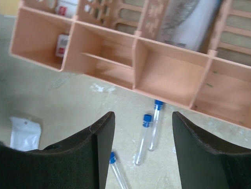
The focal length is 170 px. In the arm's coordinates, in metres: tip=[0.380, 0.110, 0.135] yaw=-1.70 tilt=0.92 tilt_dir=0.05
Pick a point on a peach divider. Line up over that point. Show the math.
Peach divider: at (172, 75)
Spot straight below the gripper: (160, 107)
Error right in the picture: about 0.019 m
Error up in the picture: about 0.045 m
Picture right, in the arm's axes = (cos(yaw), sin(yaw)) = (cos(-1.70), sin(-1.70)) = (-0.129, -0.992)
Picture up, in the arm's axes = (-sin(yaw), cos(yaw)) = (0.992, -0.129)
Move = error right * picture right + error up * picture up = 0.019 * (-0.129, -0.992) + 0.045 * (0.992, -0.129) = (0.042, -0.025) m
Target = tip + move = (0.380, 0.110) + (0.042, -0.025) = (0.422, 0.085) m
Distance to move = sqrt(0.042^2 + (-0.025)^2) = 0.049 m
Lined up already (within 0.02 m)? 0.049 >= 0.02, so no
